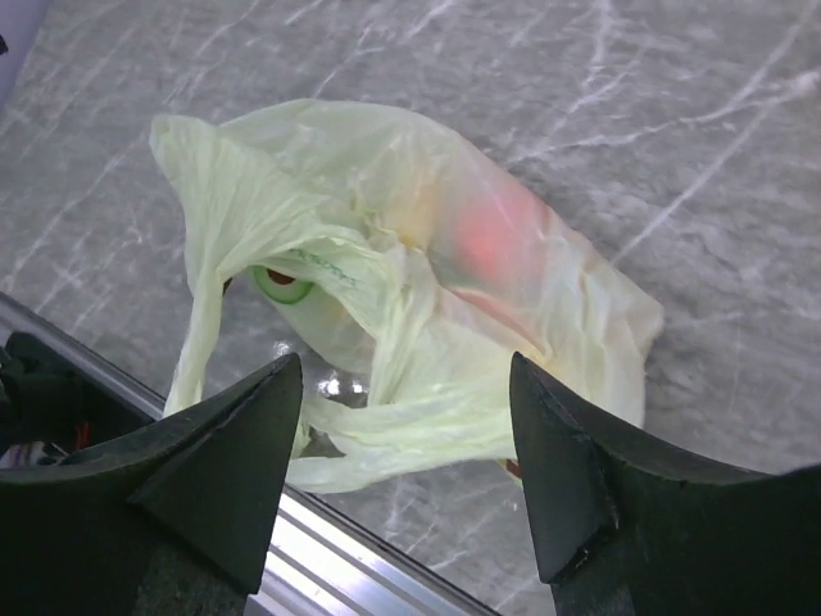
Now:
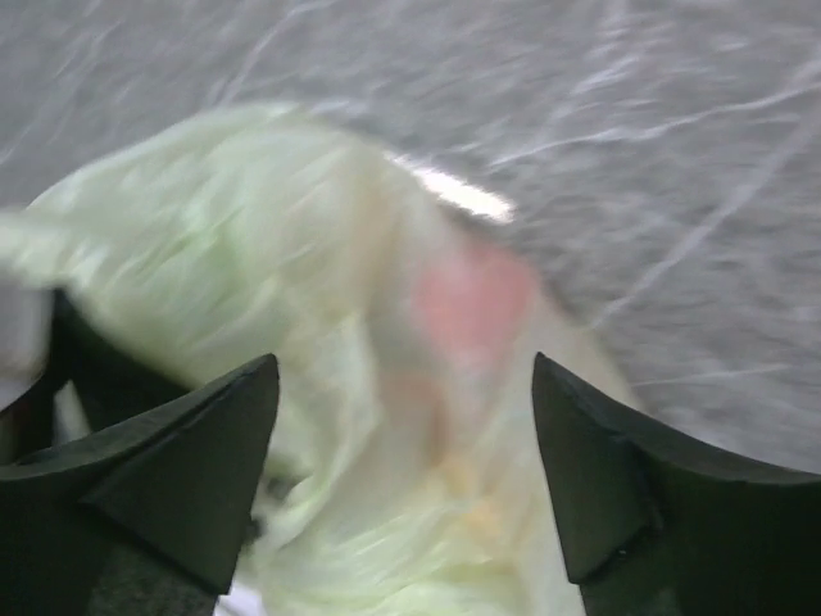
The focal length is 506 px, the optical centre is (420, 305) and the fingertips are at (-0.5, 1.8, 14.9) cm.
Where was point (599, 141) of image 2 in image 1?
[588, 146]
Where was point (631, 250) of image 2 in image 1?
[615, 226]
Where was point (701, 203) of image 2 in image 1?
[666, 190]
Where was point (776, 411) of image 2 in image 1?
[734, 351]
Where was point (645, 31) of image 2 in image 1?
[621, 66]
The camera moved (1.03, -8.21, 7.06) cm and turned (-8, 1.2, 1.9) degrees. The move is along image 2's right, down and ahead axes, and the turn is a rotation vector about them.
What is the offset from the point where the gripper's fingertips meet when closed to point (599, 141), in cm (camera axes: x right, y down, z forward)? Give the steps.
In image 1: (588, 146)
Lens distortion: small
With the camera's turn undone = (588, 146) rotated by (8, -1.2, -1.9) degrees = (579, 60)
Parallax in y = 60 - 141 = -81 px
Pixels from centre = 60 - 305 = -245 px
Depth = (focal length * move down - pixels from centre * move ahead) / parallax = (506 * (-8.21) - (-245) * 7.06) / (-81) = (-4154.26 - (-1729.7)) / (-81) = -2424.56 / (-81) = 29.9 cm
Right of the camera ~ 10.7 cm
Down from the camera ~ -9.8 cm
Offset = (right, down, depth) - fingertips = (10.7, -9.8, 29.9) - (-0.5, 1.8, 14.9) = (11.2, -11.6, 15.0) cm
Would closing now pinch that exact spot? no
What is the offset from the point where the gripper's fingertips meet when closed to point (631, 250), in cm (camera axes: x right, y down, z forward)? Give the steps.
In image 1: (615, 226)
Lens distortion: small
With the camera's turn undone = (615, 226) rotated by (8, -1.2, -1.9) degrees = (605, 146)
Parallax in y = 146 - 250 = -104 px
Pixels from centre = 146 - 305 = -159 px
Depth = (focal length * move down - pixels from centre * move ahead) / parallax = (506 * (-8.21) - (-159) * 7.06) / (-104) = (-4154.26 - (-1122.54)) / (-104) = -3031.72 / (-104) = 29.2 cm
Right of the camera = (x - centre x) * depth / focal length = (631 - 420) * 29.2 / 506 = 12.2 cm
Down from the camera = (y - centre y) * depth / focal length = (250 - 305) * 29.2 / 506 = -3.2 cm
Offset = (right, down, depth) - fingertips = (12.2, -3.2, 29.2) - (-0.5, 1.8, 14.9) = (12.7, -5.0, 14.3) cm
Would closing now pinch that exact spot? no
